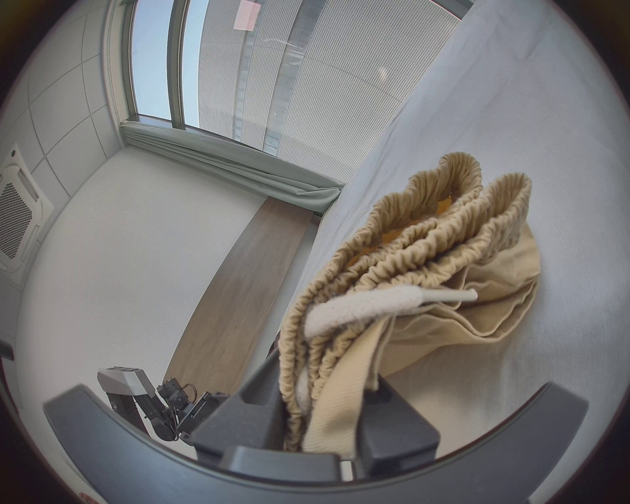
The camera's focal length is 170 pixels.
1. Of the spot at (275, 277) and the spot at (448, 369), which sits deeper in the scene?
As for the spot at (275, 277) and the spot at (448, 369), the farther away is the spot at (275, 277).
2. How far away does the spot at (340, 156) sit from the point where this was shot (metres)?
The distance between the lens and the spot at (340, 156) is 1.075 m.
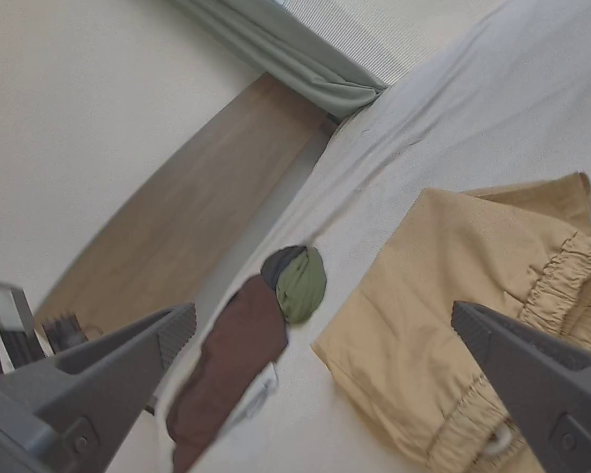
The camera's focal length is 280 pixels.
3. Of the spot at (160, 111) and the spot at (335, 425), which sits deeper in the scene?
As for the spot at (160, 111) and the spot at (335, 425), the farther away is the spot at (160, 111).
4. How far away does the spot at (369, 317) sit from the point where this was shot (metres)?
The distance between the lens and the spot at (369, 317) is 0.260 m.
